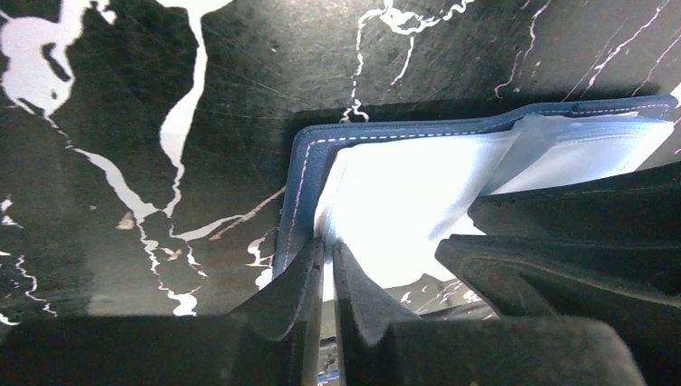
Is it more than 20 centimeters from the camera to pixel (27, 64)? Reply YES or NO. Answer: NO
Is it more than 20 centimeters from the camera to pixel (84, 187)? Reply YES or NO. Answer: NO
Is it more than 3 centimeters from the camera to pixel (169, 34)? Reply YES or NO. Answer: YES
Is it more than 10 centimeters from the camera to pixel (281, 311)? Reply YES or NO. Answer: NO
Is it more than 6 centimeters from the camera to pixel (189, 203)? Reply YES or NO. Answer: YES
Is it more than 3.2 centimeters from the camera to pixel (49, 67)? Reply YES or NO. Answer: YES
